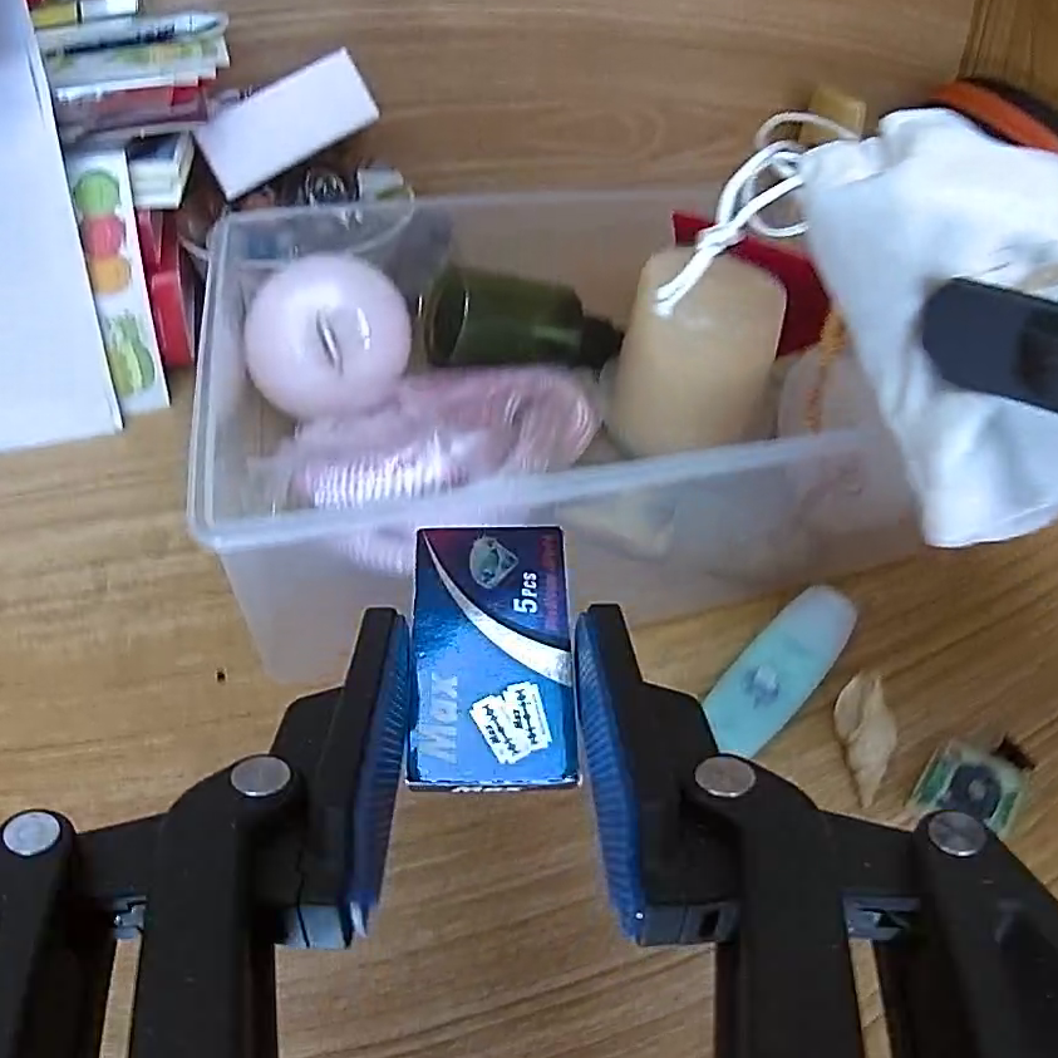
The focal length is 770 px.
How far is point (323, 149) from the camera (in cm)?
32.1
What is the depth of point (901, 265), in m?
0.132
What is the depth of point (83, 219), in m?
0.242
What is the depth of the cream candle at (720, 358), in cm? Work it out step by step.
Actual size ≈ 5.5 cm
Edge pixels: (621, 347), (775, 365)
Apparent size = √((775 - 621)² + (365 - 347)²) = 155 px
Distance = focal length · actual size / apparent size = 770 · 5.5 / 155 = 27.3 cm
